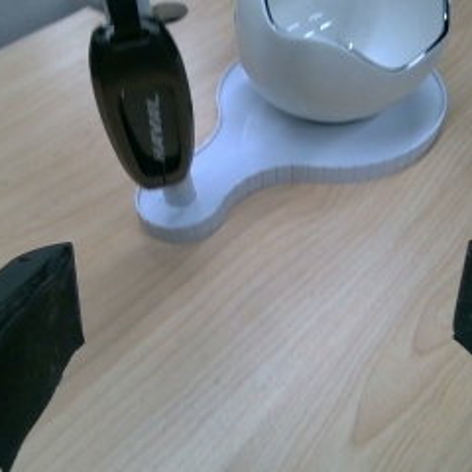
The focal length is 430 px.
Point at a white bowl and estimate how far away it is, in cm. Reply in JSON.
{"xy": [337, 56], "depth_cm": 23.0}
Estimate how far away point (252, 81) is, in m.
0.283
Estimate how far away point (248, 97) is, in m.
0.328
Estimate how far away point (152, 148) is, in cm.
20.8
